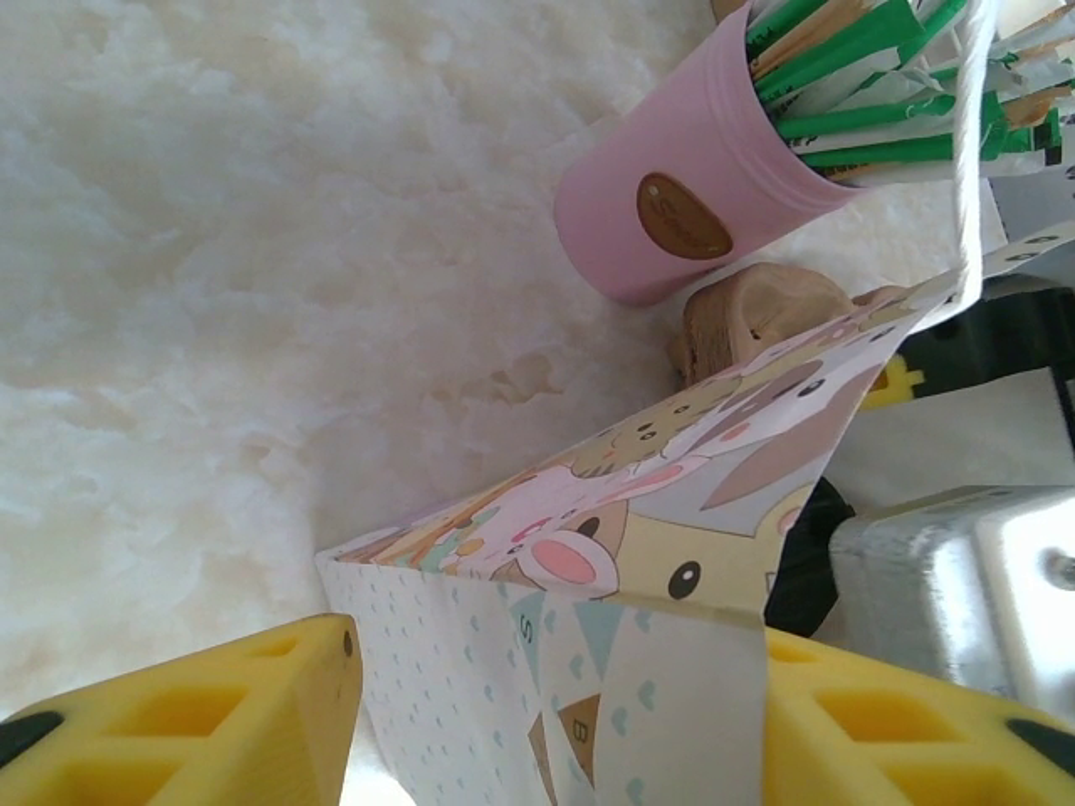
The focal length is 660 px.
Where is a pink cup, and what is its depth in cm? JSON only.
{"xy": [696, 183], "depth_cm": 31.0}
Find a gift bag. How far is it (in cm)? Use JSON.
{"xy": [561, 638], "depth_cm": 10.2}
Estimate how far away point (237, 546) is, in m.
0.290
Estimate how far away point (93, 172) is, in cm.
29.3
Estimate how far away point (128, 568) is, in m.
0.270
